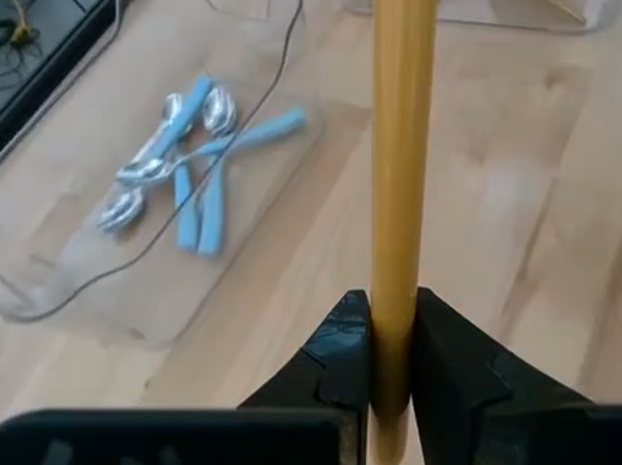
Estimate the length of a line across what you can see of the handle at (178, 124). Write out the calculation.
Actual size ≈ 8.5 cm
Edges: (155, 158), (211, 78)
Apparent size = √((211 − 155)² + (158 − 78)²) = 98 px
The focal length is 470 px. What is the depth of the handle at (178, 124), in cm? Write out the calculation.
Depth = focal length × actual size / apparent size = 470 × 8.5 / 98 = 40.8 cm
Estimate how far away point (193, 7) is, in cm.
50.5
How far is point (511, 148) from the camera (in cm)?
33.1
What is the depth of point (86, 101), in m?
0.475
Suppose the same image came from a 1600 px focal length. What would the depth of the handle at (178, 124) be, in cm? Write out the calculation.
Depth = focal length × actual size / apparent size = 1600 × 8.5 / 98 = 138.8 cm
